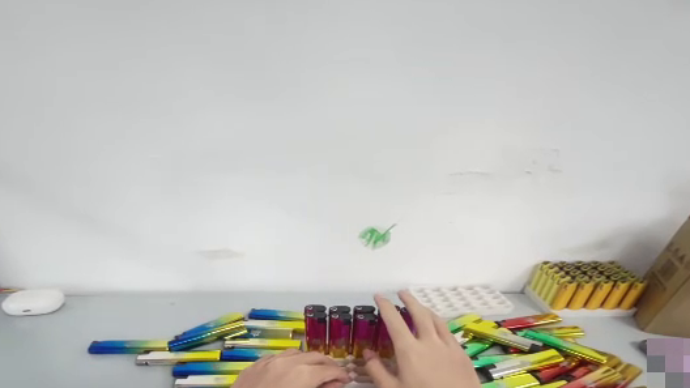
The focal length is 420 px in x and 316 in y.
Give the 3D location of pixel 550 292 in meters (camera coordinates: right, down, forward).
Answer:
(0.254, 0.156, 0.494)

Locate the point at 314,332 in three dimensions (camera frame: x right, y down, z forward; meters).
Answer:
(-0.029, 0.170, 0.367)

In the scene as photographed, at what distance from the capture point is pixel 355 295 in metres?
0.533

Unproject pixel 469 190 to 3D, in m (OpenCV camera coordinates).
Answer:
(0.143, -0.001, 0.510)

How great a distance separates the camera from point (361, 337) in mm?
366

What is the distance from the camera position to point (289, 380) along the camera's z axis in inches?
10.54

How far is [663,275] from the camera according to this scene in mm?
479

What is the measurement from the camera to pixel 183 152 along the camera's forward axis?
0.471m

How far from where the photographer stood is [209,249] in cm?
50.5

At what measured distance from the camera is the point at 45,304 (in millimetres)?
461

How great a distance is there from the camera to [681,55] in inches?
19.87

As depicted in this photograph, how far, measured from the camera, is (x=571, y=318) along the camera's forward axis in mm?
480
